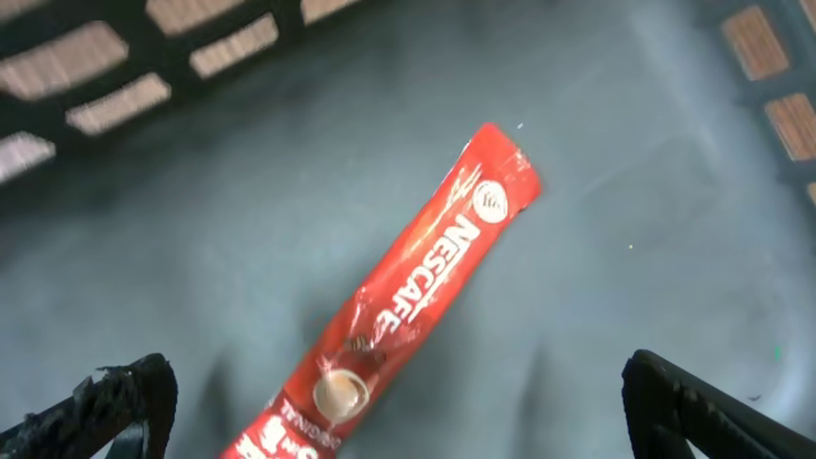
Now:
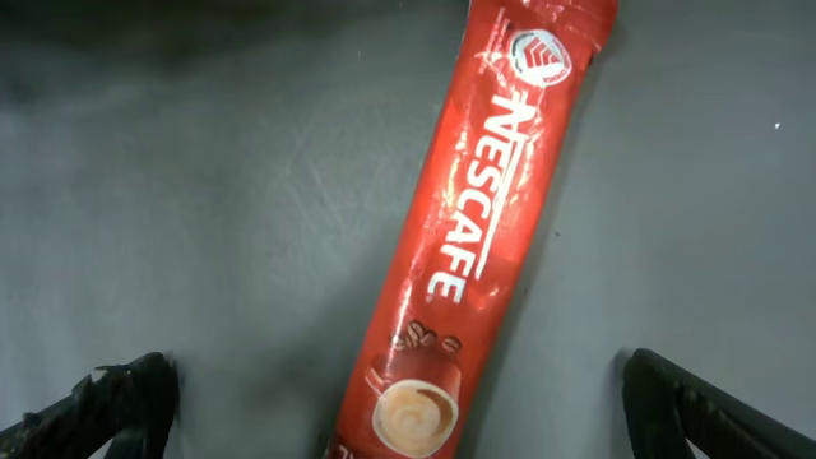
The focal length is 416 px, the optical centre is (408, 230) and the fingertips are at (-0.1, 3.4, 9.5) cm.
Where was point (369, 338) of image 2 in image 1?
[325, 338]
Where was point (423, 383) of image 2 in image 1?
[355, 375]
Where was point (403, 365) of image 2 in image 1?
[346, 359]
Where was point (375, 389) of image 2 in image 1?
[323, 369]
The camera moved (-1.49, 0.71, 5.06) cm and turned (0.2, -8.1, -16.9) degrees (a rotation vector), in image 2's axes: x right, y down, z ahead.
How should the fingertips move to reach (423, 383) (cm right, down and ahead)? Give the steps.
Same point in image 1: (355, 375)
Lens distortion: small
Corrected for the turn = (355, 375) rotated by (-0.2, 8.1, 16.9) degrees = (374, 362)
Disparity in x = 374 - 423 = -49 px
Pixels from centre = 374 - 408 = -34 px
Depth = (focal length * move right - pixels from centre * move ahead) / disparity = (416 * (-1.49) - (-34) * 5.06) / (-49) = (-619.84 - (-172.04)) / (-49) = -447.8 / (-49) = 9.1 cm
Right of the camera = (x - centre x) * depth / focal length = (423 - 408) * 9.1 / 416 = 0.3 cm
Down from the camera = (y - centre y) * depth / focal length = (383 - 230) * 9.1 / 416 = 3.3 cm
Offset = (right, down, depth) - fingertips = (0.3, 3.3, 9.1) - (-0.1, 3.4, 9.5) = (0.4, -0.1, -0.4) cm
Between the fingers? yes
